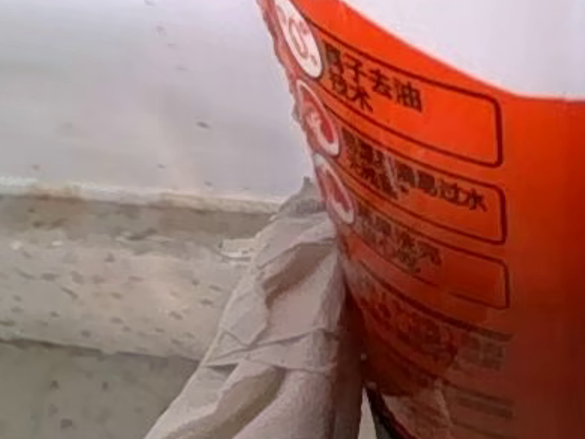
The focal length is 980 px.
**Question:** Estimate depth: the point at <26, 108>. Tell me briefly.
**Answer:** The camera is 20 cm from the point at <26, 108>.

**Question:** What depth does the camera see the point at <14, 251> at? Tell me briefly.
**Answer:** I'd estimate 22 cm.

**Question:** Depth to the point at <101, 167>, please. Tell me briefly.
**Answer:** The camera is 21 cm from the point at <101, 167>.

**Question:** distance camera the point at <66, 274>
Tell me briefly.
**Answer:** Somewhere near 22 cm.

**Question:** Range to the point at <203, 257>? Tell me briefly.
**Answer:** It's 20 cm away.

**Question:** Which is nearer in depth, the point at <342, 320> or the point at <38, 110>? Tell me briefly.
**Answer:** The point at <342, 320> is in front.

